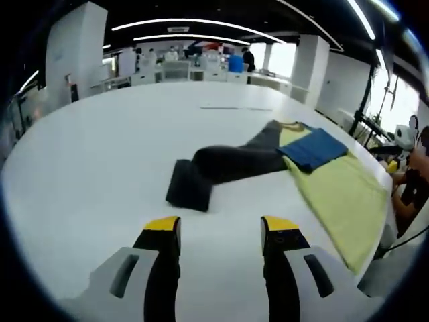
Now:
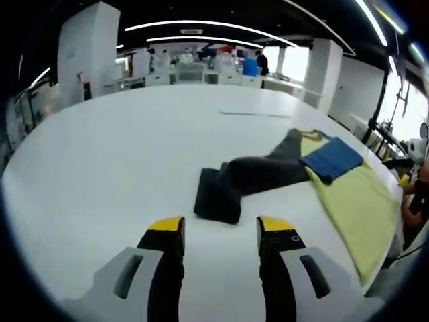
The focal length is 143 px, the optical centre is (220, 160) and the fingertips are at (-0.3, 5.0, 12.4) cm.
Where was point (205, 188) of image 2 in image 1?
[178, 179]
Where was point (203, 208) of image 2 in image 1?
[175, 196]
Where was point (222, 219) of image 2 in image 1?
[193, 207]
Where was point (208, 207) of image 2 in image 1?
[179, 196]
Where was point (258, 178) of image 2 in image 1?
[231, 167]
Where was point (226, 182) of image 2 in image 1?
[195, 171]
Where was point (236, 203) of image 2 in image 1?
[206, 191]
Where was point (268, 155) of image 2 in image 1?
[244, 145]
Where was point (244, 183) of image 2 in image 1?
[215, 172]
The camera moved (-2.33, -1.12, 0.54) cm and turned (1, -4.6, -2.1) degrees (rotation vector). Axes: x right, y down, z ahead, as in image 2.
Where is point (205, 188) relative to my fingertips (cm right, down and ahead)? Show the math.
In image 1: (178, 179)
Lens distortion: too large to triangulate
Depth ≈ 17.8 cm
Right of the camera = (x - centre x) * depth / focal length = (205 - 220) * 17.8 / 143 = -1.9 cm
Down from the camera = (y - centre y) * depth / focal length = (188 - 160) * 17.8 / 143 = 3.5 cm
Offset = (right, down, depth) - fingertips = (-1.9, 3.5, 17.8) - (-0.3, 5.0, 12.4) = (-1.6, -1.5, 5.4) cm
Would the fingertips close on that exact spot? no
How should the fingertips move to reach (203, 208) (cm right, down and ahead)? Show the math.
In image 1: (175, 196)
Lens distortion: too large to triangulate
Depth ≈ 16.5 cm
Right of the camera ≈ -2.0 cm
Down from the camera ≈ 5.8 cm
Offset = (right, down, depth) - fingertips = (-2.0, 5.8, 16.5) - (-0.3, 5.0, 12.4) = (-1.7, 0.8, 4.1) cm
Would the fingertips close on that exact spot? no
